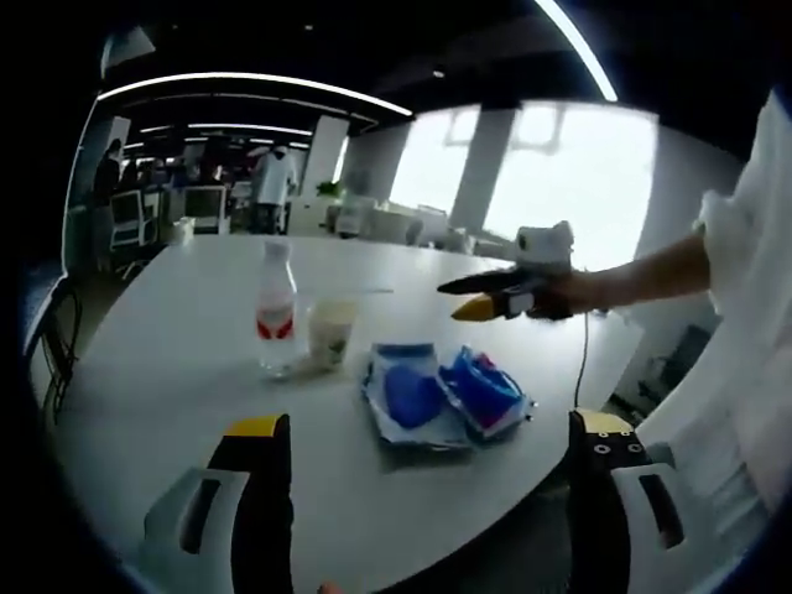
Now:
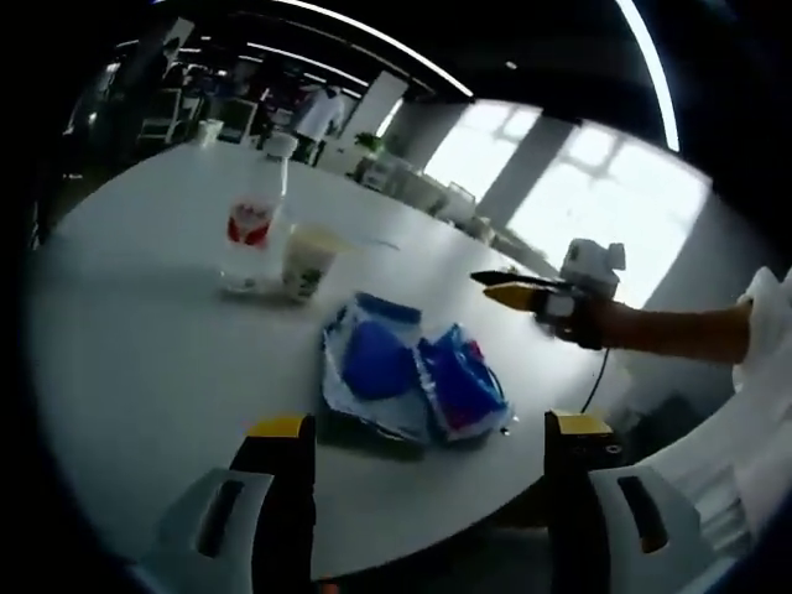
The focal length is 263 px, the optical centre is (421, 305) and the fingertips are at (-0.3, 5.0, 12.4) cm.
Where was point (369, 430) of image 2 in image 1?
[423, 449]
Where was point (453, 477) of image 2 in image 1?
[496, 467]
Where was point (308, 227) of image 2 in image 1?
[321, 305]
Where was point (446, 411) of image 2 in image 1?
[476, 417]
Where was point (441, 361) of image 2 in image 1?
[460, 381]
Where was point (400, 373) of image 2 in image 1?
[432, 398]
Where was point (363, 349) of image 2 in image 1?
[397, 390]
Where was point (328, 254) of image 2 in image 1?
[347, 324]
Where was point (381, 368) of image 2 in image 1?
[416, 399]
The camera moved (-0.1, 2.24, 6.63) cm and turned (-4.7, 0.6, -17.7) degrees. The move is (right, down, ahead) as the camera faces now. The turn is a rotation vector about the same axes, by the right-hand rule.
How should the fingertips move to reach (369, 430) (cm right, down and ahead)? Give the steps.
In image 1: (423, 449)
Lens distortion: too large to triangulate
Depth by eye ~ 21.6 cm
Right of the camera ~ -4.7 cm
Down from the camera ~ 11.3 cm
Offset = (right, down, depth) - fingertips = (-4.7, 11.3, 21.6) - (-0.3, 5.0, 12.4) = (-4.4, 6.3, 9.2) cm
Between the fingers? no
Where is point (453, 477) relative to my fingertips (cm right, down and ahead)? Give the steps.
In image 1: (496, 467)
Lens distortion: too large to triangulate
Depth by eye ~ 21.6 cm
Right of the camera ~ 3.1 cm
Down from the camera ~ 16.7 cm
Offset = (right, down, depth) - fingertips = (3.1, 16.7, 21.6) - (-0.3, 5.0, 12.4) = (3.4, 11.7, 9.2) cm
Between the fingers? no
